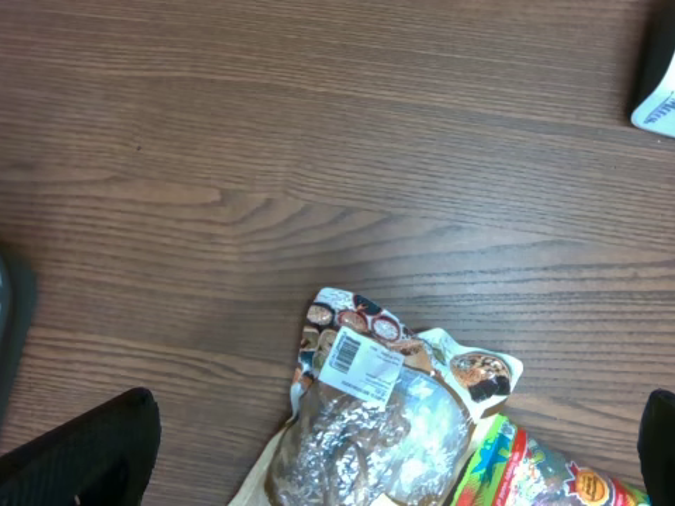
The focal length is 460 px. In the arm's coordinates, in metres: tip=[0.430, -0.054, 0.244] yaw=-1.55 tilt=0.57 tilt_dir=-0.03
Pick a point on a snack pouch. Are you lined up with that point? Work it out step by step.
Snack pouch: pixel (401, 392)
Going straight down, the gripper lands at: (382, 338)
Gap right in the image ~ 0.013 m
Gap up in the image ~ -0.035 m
Image right, in the arm's axes = (cos(yaw), sin(yaw)) = (cos(-1.55), sin(-1.55)) = (0.021, -1.000)
Image up, in the arm's axes = (-sin(yaw), cos(yaw)) = (1.000, 0.021)
Move = gap right * image right + gap up * image up = 0.013 * (0.021, -1.000) + (-0.035) * (1.000, 0.021) = (-0.035, -0.014) m
New position = tip + move = (0.430, -0.054) + (-0.035, -0.014) = (0.395, -0.068) m
Length of the move = sqrt((-0.035)**2 + (-0.014)**2) = 0.038 m
Lined up (within 0.02 m)? 0.038 >= 0.02, so no
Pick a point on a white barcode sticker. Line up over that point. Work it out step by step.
White barcode sticker: pixel (360, 370)
Going straight down, the gripper lands at: (382, 338)
Gap right in the image ~ -0.014 m
Gap up in the image ~ -0.021 m
Image right, in the arm's axes = (cos(yaw), sin(yaw)) = (cos(-1.55), sin(-1.55)) = (0.021, -1.000)
Image up, in the arm's axes = (-sin(yaw), cos(yaw)) = (1.000, 0.021)
Move = gap right * image right + gap up * image up = -0.014 * (0.021, -1.000) + (-0.021) * (1.000, 0.021) = (-0.021, 0.014) m
New position = tip + move = (0.430, -0.054) + (-0.021, 0.014) = (0.409, -0.040) m
Length of the move = sqrt((-0.021)**2 + 0.014**2) = 0.025 m
Lined up already (within 0.02 m)? 0.025 >= 0.02, so no
